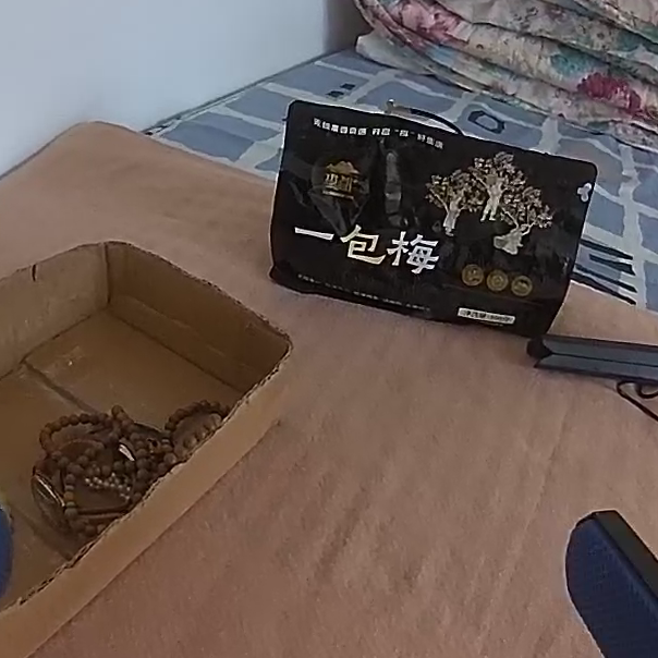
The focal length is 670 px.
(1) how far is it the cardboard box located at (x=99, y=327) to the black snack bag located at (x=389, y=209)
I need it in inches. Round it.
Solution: 9 in.
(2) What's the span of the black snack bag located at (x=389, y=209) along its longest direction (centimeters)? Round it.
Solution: 24 cm.
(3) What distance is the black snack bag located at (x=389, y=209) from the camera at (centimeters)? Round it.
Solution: 50 cm.
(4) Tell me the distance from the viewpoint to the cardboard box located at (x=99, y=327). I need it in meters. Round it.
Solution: 0.46 m.
